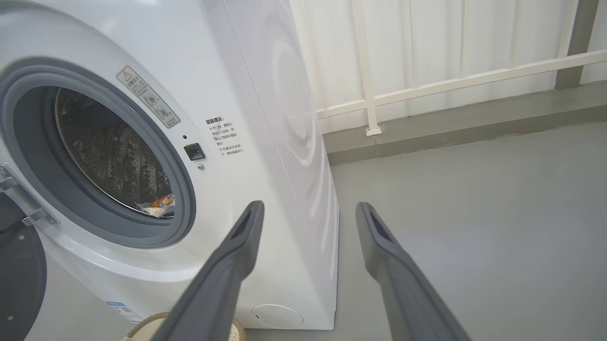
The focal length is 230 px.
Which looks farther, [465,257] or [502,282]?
[465,257]

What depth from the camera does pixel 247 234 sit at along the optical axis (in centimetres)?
8.6

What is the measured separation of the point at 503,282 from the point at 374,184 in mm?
474

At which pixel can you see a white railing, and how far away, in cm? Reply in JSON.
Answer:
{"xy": [427, 89], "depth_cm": 91.4}

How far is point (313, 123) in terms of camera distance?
571 millimetres

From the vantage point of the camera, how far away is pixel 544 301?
403mm

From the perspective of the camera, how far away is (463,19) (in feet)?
2.70

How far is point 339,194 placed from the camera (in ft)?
2.88

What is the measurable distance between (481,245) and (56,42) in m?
0.83

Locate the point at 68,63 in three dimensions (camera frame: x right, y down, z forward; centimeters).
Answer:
(-27.7, -12.6, 25.8)

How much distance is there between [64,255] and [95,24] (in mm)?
494

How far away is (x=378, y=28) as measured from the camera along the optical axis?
87.7cm

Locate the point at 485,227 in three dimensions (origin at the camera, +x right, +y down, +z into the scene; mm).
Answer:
(464, 146, 580)

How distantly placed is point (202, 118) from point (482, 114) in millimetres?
1128

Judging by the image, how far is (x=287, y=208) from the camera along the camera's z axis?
0.32m

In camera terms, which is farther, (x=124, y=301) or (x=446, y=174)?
(x=446, y=174)

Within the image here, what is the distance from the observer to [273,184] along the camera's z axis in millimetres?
291

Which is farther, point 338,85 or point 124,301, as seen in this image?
point 338,85
